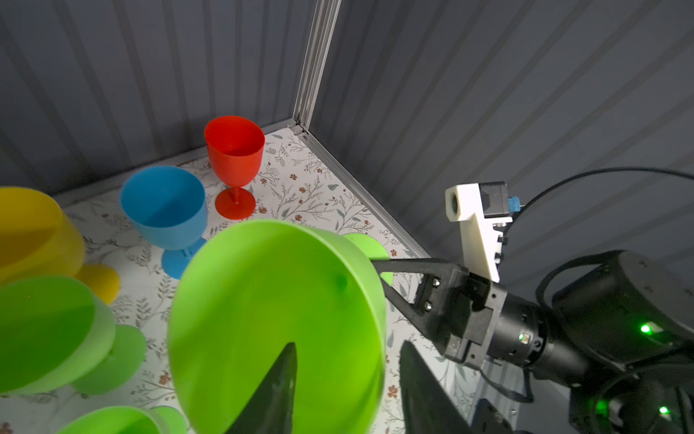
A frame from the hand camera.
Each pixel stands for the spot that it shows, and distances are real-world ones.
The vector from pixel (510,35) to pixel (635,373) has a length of 41.6 cm.
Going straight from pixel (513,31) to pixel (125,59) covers 57.6 cm.
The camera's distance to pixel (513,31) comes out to 36.7 cm.
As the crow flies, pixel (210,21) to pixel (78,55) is 18.2 cm.
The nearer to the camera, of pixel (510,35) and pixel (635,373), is pixel (635,373).
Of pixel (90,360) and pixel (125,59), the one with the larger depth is pixel (125,59).
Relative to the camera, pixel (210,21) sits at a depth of 39.9 cm.
